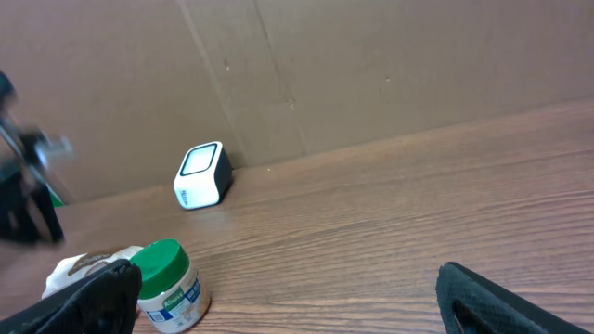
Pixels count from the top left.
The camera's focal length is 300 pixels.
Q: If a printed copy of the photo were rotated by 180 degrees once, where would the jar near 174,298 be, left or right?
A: Right.
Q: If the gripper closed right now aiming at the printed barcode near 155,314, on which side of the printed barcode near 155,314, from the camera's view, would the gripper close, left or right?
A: Right.
